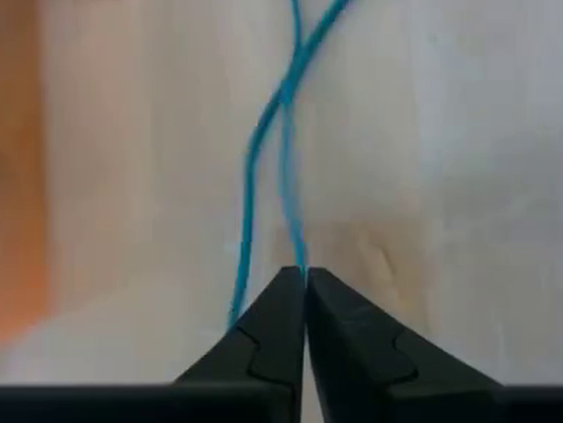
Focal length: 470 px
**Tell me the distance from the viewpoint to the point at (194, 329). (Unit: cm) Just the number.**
14.4

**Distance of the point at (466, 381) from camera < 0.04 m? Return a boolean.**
False

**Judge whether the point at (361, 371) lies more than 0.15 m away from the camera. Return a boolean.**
False

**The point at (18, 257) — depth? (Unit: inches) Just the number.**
5.7

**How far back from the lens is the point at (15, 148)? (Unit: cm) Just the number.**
14.4

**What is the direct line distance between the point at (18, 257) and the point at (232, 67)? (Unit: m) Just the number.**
0.090

